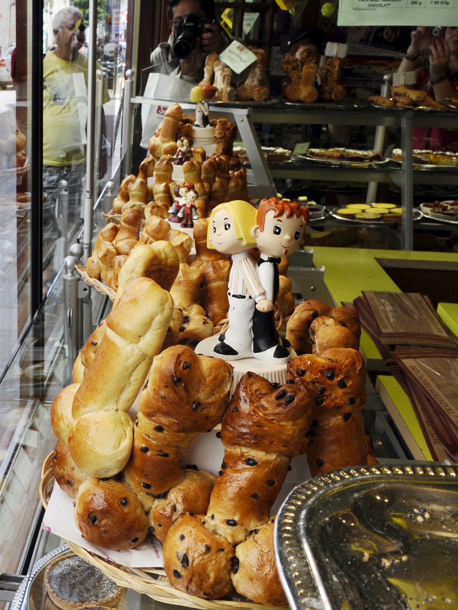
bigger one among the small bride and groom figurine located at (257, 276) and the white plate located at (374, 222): The white plate
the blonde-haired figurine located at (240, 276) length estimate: 160 millimetres
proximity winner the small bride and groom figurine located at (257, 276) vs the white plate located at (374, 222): The small bride and groom figurine
